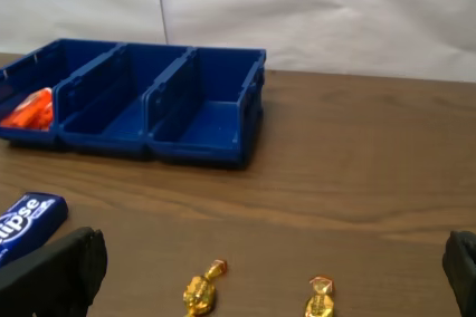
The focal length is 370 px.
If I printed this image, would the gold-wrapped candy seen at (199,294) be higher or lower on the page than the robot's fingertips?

lower

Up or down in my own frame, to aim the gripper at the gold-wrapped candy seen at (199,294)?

down

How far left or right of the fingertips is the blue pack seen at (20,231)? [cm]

20.6 centimeters to the left

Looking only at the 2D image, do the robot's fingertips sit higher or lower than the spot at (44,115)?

lower

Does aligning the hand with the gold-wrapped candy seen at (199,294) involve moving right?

no

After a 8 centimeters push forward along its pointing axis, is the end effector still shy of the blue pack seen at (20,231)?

yes

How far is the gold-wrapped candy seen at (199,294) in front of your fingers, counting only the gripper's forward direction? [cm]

9.3 centimeters

